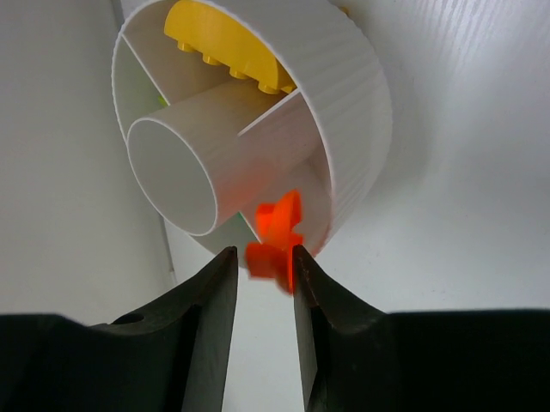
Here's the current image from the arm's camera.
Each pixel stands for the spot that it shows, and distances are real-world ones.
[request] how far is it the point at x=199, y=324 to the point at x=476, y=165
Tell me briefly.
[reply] About 179 mm apart.
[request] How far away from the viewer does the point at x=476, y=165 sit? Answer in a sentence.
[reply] It's 190 mm away.
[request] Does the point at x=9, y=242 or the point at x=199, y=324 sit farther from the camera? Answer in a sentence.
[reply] That's the point at x=9, y=242.
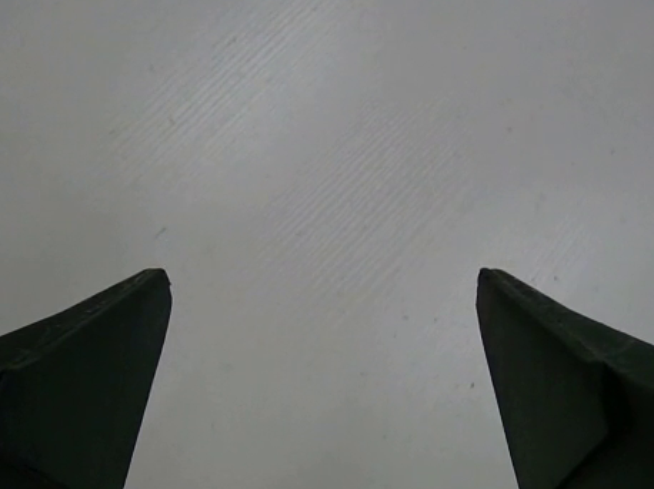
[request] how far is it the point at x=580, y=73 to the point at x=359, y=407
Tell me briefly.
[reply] About 283 mm apart.
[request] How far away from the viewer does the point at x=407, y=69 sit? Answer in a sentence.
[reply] It's 366 mm away.
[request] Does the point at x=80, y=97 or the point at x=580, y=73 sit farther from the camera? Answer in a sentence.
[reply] That's the point at x=580, y=73.
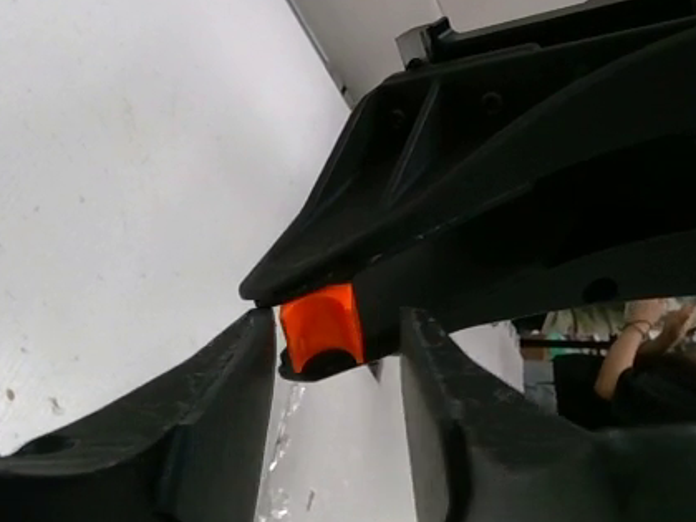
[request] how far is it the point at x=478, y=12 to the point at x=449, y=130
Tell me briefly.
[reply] About 707 mm apart.
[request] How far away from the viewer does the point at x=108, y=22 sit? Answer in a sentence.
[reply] It's 470 mm away.
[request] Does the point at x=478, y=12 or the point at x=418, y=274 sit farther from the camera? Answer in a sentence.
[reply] That's the point at x=478, y=12.
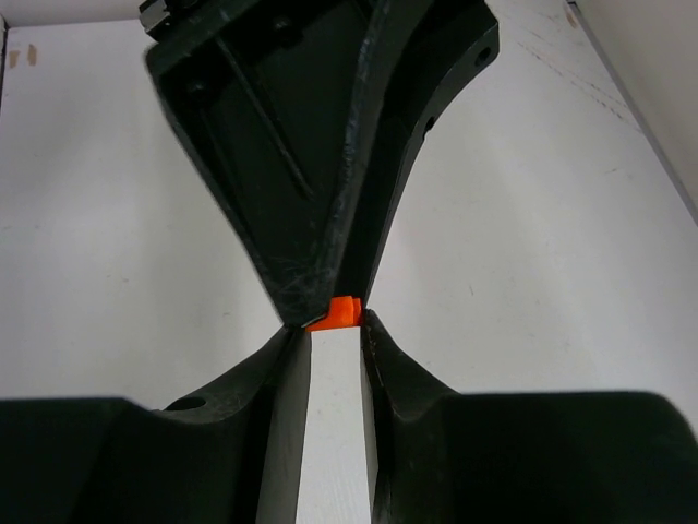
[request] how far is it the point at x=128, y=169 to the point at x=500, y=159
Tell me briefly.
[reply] About 385 mm apart.
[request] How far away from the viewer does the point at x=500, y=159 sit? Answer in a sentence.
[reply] It's 467 mm away.
